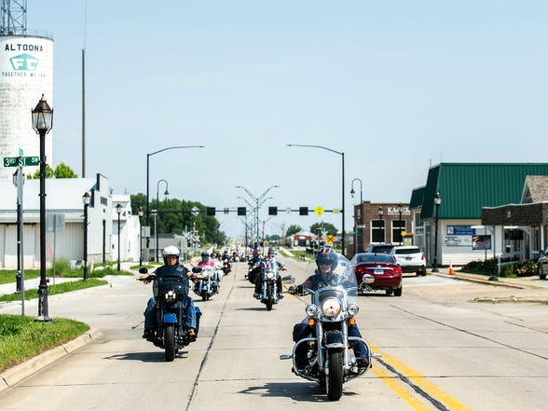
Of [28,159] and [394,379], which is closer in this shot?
[394,379]

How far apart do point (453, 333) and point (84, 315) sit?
1104 centimetres

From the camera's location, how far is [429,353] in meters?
14.7

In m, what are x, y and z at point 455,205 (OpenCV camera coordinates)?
(14.07, 0.00, 69.47)

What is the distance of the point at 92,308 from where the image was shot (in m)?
27.8

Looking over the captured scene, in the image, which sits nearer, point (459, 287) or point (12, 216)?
point (459, 287)

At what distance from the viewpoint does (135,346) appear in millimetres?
16802

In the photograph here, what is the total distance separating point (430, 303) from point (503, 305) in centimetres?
275

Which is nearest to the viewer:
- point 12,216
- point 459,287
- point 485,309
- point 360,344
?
point 360,344

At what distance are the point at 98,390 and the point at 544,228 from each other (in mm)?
43243

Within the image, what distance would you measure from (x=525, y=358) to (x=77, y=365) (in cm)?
706

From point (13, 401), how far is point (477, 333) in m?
10.9

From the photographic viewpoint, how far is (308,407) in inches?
386

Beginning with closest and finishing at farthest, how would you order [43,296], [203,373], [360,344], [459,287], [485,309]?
1. [360,344]
2. [203,373]
3. [43,296]
4. [485,309]
5. [459,287]

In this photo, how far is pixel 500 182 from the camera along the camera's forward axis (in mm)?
70338

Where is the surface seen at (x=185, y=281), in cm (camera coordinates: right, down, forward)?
(-144, 125, 1460)

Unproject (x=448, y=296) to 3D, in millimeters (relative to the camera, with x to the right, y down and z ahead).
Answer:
(6809, 3559, 34861)

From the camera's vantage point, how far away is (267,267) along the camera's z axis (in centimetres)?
2570

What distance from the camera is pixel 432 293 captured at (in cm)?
3758

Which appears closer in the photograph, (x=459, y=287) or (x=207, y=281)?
(x=207, y=281)

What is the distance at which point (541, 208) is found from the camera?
155 feet

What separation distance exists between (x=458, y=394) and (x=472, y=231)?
59580mm

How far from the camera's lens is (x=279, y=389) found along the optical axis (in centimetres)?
1113
